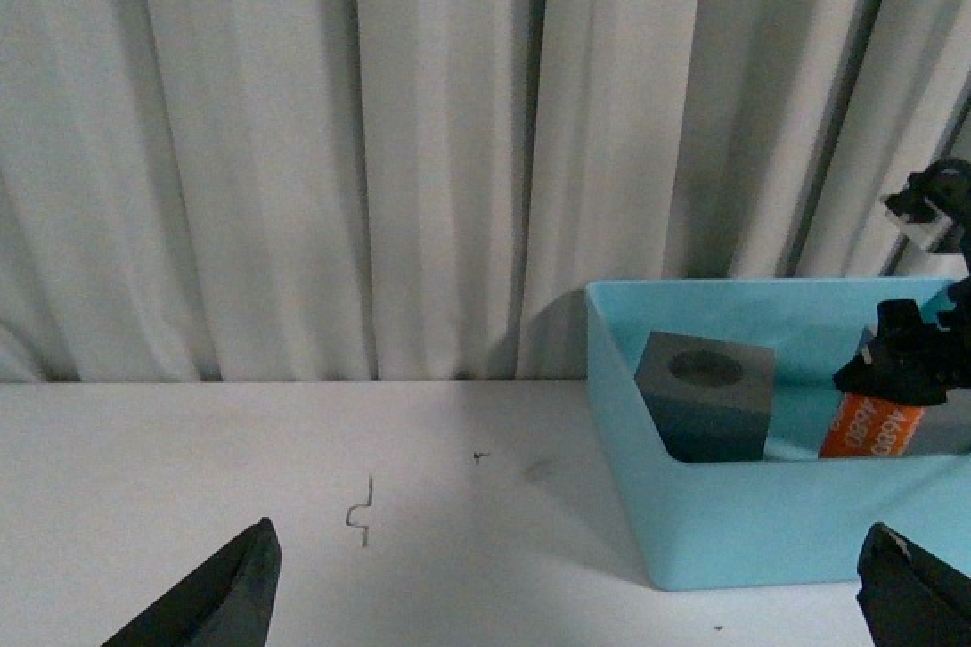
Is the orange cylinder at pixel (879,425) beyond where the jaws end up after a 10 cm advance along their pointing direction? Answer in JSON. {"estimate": true}
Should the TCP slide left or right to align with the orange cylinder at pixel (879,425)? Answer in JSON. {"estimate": "right"}
